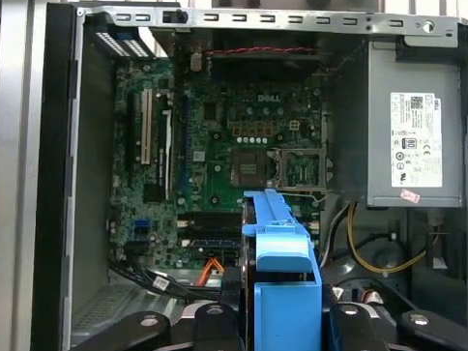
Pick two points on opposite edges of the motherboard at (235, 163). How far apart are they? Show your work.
Real size ≈ 24.7 cm
Edge pixels: (114, 159), (328, 167)
Size in pixels = √((328 - 114)² + (167 - 159)²) = 214 px
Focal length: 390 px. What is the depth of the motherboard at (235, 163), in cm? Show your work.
Depth = focal length × real size / size in pixels = 390 × 24.7 / 214 = 45.0 cm
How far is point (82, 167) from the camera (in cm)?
34.6
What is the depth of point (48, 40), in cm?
29.4
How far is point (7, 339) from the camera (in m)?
0.450
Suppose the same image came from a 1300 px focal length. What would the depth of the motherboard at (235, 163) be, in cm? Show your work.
Depth = focal length × real size / size in pixels = 1300 × 24.7 / 214 = 150.0 cm
